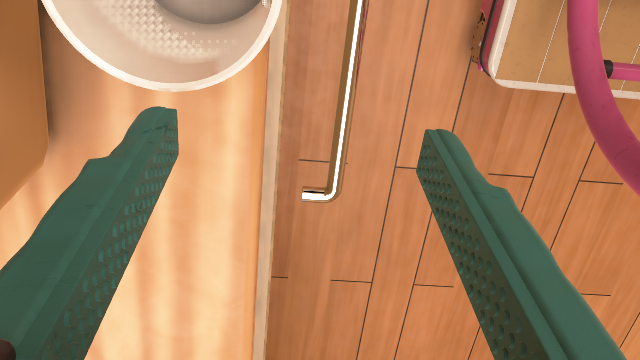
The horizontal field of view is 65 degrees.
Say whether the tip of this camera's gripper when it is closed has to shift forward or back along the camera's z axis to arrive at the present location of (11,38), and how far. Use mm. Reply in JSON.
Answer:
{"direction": "forward", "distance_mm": 42}

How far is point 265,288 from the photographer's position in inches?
16.84

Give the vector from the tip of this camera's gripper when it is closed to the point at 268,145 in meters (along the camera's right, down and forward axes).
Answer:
(-0.031, -0.012, 0.193)

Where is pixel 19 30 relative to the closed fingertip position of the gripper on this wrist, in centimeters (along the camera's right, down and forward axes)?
(-12.4, -5.2, 4.8)

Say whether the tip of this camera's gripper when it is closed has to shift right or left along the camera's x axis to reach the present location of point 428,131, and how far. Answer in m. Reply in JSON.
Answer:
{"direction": "right", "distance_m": 0.042}

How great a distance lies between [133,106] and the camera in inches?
10.59

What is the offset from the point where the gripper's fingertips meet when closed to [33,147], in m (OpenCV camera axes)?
(-0.135, -0.003, 0.077)

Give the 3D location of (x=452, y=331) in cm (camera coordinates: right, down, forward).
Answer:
(44.2, 50.5, 166.4)

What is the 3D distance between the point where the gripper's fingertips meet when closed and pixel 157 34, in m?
0.09

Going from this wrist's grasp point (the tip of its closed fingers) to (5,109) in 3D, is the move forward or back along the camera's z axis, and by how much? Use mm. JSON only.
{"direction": "forward", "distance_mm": 46}

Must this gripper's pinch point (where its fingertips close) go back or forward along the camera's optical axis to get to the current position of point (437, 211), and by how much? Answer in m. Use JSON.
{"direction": "back", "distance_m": 0.021}

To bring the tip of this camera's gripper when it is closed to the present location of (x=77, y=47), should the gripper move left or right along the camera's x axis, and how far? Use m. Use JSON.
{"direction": "left", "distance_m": 0.074}

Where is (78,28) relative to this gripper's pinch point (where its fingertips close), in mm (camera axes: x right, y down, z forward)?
(-75, -38, 0)

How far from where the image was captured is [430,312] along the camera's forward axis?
1.62 metres

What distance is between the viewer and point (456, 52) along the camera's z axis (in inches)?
47.05

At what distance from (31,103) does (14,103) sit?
16 millimetres

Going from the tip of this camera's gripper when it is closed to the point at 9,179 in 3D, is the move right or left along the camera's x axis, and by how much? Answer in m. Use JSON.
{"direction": "left", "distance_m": 0.134}

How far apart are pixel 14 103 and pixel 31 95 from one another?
0.62 inches

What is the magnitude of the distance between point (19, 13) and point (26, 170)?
7.3 cm

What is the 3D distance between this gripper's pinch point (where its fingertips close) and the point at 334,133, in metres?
0.35
